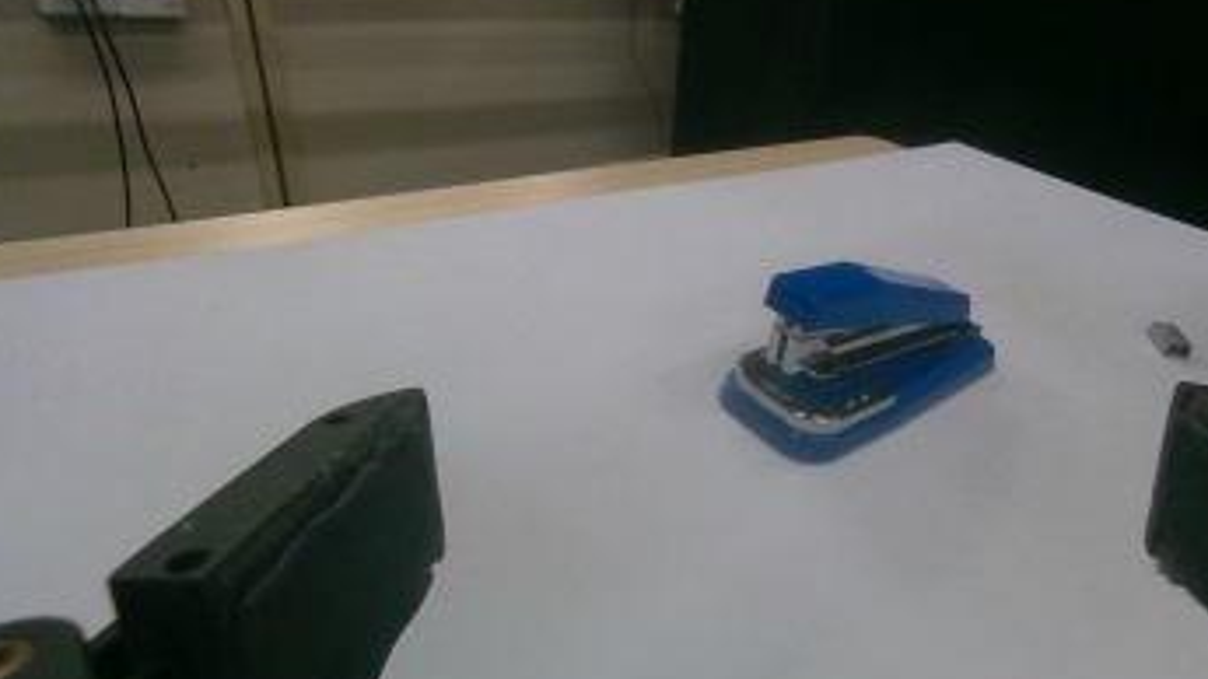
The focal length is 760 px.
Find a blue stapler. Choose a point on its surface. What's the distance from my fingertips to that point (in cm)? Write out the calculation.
Where the fingertips would meet: pixel (782, 418), depth ~ 11.4 cm
Blue stapler: pixel (880, 348), depth ~ 30.8 cm
Ahead = object depth - fingertip depth = 30.8 - 11.4 = 19.4 cm
Right of the fingertips ~ 5.6 cm
Down from the fingertips ~ -1.6 cm
Straight-line distance = sqrt(ahead**2 + right**2 + down**2) = sqrt(19.4**2 + 5.6**2 + (-1.6)**2) = 20.3 cm
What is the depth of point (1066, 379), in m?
0.357
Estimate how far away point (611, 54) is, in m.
1.711
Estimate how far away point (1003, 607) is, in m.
0.233
